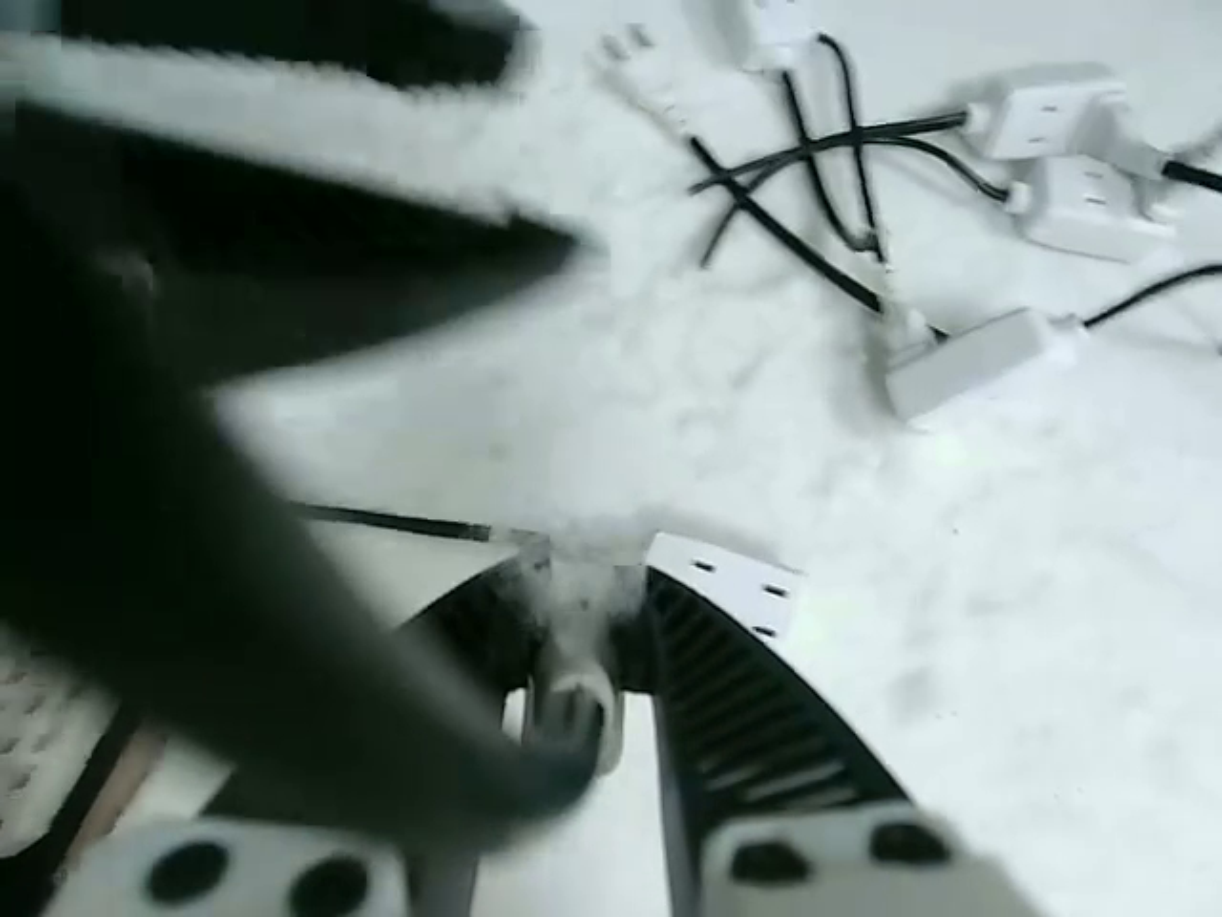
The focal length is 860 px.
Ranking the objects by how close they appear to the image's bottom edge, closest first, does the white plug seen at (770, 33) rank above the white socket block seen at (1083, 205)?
no
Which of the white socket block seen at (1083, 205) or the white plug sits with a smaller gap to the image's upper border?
the white plug
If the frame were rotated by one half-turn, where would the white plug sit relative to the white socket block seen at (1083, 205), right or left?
right
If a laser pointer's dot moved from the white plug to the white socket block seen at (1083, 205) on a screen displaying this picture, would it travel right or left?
right
